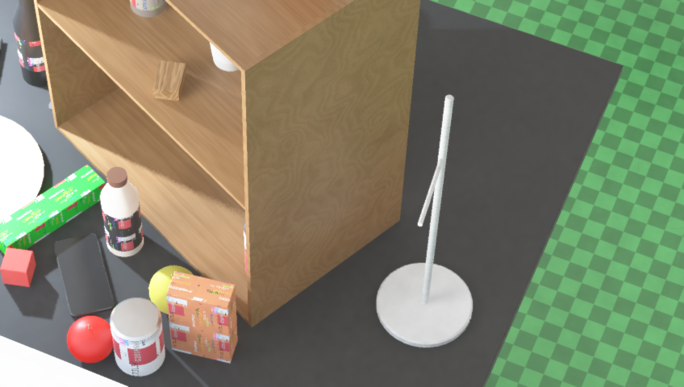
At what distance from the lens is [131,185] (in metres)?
2.702

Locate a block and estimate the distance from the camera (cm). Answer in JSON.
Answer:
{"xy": [169, 81], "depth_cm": 258.1}

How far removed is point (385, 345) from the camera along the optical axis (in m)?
2.723

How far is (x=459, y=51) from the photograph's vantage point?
10.036 ft

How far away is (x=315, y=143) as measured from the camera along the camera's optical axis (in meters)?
2.488

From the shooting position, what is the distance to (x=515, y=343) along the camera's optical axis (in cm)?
370.9

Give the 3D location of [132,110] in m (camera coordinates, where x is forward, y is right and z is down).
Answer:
(2.957, -0.342, -0.135)

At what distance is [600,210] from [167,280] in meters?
1.462

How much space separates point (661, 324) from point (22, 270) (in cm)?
153.4

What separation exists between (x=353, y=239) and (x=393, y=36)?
44.3cm

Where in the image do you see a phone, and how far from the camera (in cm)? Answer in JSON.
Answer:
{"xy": [84, 275], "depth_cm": 277.0}

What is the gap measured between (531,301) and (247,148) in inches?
59.94

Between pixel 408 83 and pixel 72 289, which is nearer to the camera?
pixel 408 83

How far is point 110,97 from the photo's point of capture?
2971 millimetres

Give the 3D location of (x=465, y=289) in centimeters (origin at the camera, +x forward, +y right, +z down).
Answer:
(276.7, 18.8, 14.7)

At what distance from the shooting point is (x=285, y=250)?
2641mm

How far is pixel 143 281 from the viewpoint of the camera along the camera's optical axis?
9.109ft

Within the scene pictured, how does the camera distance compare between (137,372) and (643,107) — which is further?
(643,107)
